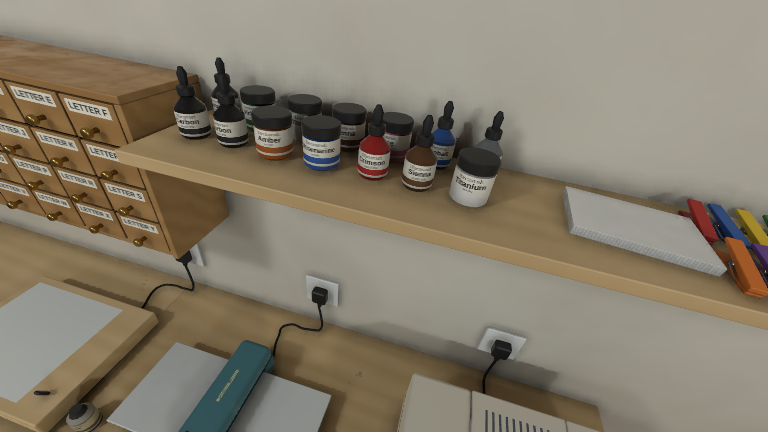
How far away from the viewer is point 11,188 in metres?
0.607

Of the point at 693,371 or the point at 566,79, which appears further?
the point at 693,371

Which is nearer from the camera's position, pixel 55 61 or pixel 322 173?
pixel 322 173

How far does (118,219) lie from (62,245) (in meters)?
0.633

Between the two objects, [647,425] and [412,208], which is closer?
[412,208]

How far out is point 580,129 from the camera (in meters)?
0.434

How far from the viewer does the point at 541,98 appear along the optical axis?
1.396 feet

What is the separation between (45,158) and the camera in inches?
20.85

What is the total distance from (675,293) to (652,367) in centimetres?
47.8

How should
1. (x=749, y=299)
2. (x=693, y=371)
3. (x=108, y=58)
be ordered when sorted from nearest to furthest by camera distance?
(x=749, y=299) < (x=108, y=58) < (x=693, y=371)

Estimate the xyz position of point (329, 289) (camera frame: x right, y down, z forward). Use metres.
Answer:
(-0.130, 0.176, 0.757)

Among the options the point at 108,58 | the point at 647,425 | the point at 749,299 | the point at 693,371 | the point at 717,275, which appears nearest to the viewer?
the point at 749,299

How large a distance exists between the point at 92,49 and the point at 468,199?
70.9 cm

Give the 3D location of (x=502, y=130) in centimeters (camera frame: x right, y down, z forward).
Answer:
(15.7, -11.3, 41.9)

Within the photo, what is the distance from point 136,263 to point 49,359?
32.6 centimetres

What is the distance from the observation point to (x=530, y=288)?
0.610 meters

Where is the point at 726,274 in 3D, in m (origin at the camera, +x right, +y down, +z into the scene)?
(0.367, 0.063, 0.339)

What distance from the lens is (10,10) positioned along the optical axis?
56.6 cm

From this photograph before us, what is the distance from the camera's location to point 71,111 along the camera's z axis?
45.3 cm

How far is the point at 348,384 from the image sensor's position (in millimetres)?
728

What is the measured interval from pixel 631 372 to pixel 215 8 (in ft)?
3.344

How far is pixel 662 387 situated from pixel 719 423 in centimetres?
16.2

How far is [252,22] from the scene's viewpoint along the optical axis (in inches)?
18.44
